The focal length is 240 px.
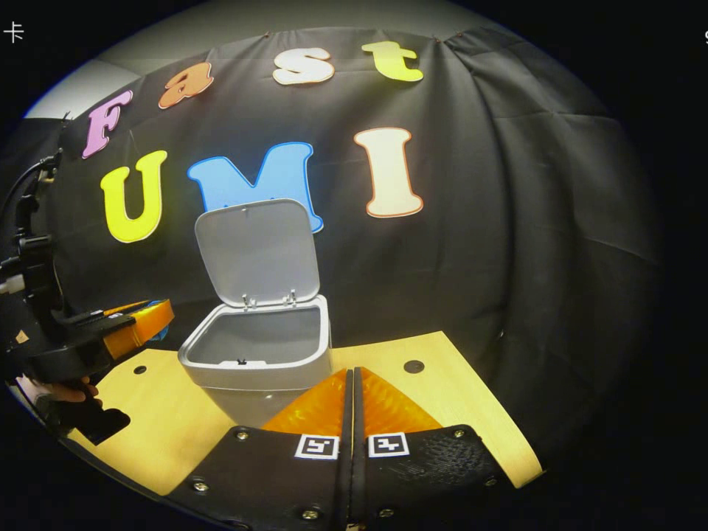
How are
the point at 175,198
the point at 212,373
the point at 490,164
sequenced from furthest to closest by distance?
the point at 490,164
the point at 175,198
the point at 212,373

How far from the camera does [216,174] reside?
528mm

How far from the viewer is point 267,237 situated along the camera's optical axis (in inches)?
14.05

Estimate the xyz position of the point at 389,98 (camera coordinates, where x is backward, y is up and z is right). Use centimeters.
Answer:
(-54.8, 59.0, 10.7)

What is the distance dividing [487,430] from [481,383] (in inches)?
6.18

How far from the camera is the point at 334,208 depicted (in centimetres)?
62.2

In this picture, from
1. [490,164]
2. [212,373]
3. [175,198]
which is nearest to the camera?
[212,373]

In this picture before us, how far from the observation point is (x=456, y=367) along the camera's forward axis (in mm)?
527

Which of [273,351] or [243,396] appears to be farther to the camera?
[273,351]

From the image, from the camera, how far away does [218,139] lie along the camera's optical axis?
1.635 feet

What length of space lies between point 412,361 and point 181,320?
0.736 meters

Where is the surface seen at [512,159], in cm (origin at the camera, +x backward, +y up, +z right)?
(-54.2, 38.1, 49.7)

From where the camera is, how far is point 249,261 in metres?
0.367

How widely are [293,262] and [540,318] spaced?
0.727 metres

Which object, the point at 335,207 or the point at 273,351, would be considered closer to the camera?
the point at 273,351

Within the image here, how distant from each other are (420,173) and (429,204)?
4.31 inches

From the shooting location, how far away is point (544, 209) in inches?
19.60

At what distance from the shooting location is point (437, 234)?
0.684 m

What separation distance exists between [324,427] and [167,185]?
77.1 centimetres

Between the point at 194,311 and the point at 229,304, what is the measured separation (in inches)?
14.64

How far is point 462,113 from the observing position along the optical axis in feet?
1.851

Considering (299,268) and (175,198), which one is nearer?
(299,268)

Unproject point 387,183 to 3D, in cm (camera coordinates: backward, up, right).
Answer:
(-62.4, 26.3, 9.4)
